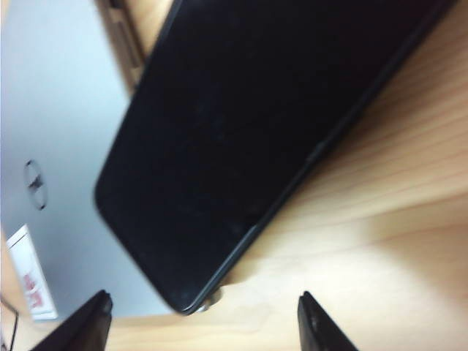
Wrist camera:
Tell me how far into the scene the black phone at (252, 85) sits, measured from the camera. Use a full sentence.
From the viewpoint of this photo, the black phone at (252, 85) is 11.7 cm away.

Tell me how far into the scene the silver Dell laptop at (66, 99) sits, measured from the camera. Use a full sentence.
From the viewpoint of this photo, the silver Dell laptop at (66, 99) is 20.3 cm away.

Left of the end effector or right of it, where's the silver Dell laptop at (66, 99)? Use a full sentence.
In the photo, the silver Dell laptop at (66, 99) is found to the left of the gripper.

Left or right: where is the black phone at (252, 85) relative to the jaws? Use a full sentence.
In this image, the black phone at (252, 85) sits on the gripper's right.

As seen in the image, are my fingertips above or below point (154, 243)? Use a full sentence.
In the image, the fingertips are below point (154, 243).

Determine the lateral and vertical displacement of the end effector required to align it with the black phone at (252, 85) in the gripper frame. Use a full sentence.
The alignment correction needed for the black phone at (252, 85) in the end effector's frame is 1.3 cm right and 4.7 cm up.

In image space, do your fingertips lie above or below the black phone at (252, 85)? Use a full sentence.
In the camera image, the fingertips are below the black phone at (252, 85).

